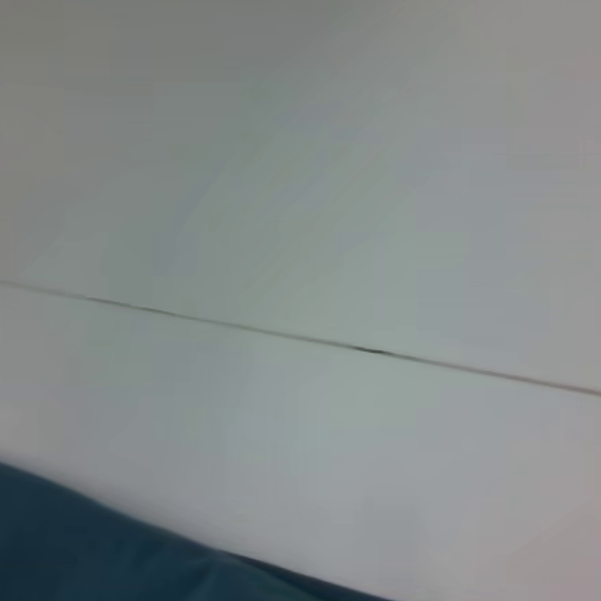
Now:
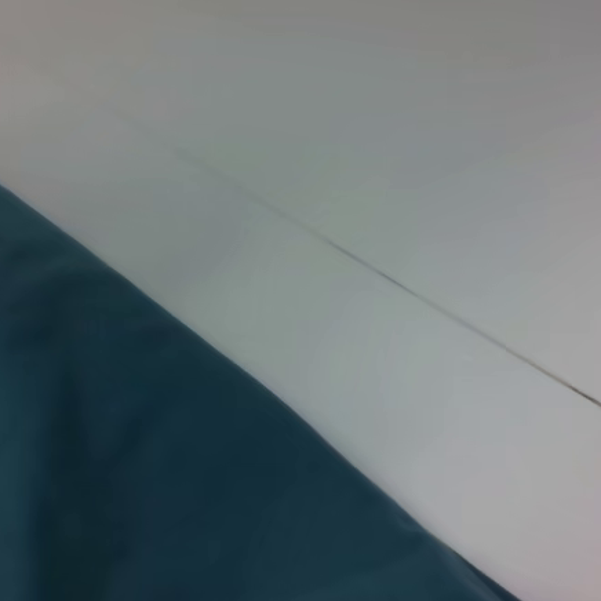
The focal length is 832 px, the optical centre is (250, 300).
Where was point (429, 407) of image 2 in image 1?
[222, 422]
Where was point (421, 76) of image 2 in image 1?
[154, 107]
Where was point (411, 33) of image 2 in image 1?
[137, 71]
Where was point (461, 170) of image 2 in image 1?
[210, 180]
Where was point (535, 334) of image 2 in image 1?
[313, 308]
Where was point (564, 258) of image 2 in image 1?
[326, 225]
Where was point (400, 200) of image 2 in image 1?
[155, 230]
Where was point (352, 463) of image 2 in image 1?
[152, 513]
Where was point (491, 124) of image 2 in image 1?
[230, 127]
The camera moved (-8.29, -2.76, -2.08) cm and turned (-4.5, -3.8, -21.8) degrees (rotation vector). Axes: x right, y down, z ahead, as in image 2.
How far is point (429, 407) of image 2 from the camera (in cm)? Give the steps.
Match in image 1: (222, 422)
Lens distortion: small
Without the rotation = (222, 422) rotated by (4.5, 3.8, 21.8) degrees = (245, 349)
Shift in x = 245 - 429 = -184 px
Pixels from centre = 245 - 250 = -5 px
Depth = (focal length * move right - pixels from centre * move ahead) / shift = (832 * (-8.29) - (-5) * (-2.08)) / (-184) = (-6897.28 - 10.4) / (-184) = -6907.68 / (-184) = 37.5 cm
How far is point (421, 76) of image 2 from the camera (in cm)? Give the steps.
Match in image 1: (154, 107)
Lens distortion: small
Without the rotation = (154, 107) rotated by (4.5, 3.8, 21.8) degrees = (299, 27)
Shift in x = 299 - 421 = -122 px
Pixels from centre = 299 - 250 = 49 px
Depth = (focal length * move right - pixels from centre * move ahead) / shift = (832 * (-8.29) - 49 * (-2.08)) / (-122) = (-6897.28 - (-101.92)) / (-122) = -6795.36 / (-122) = 55.7 cm
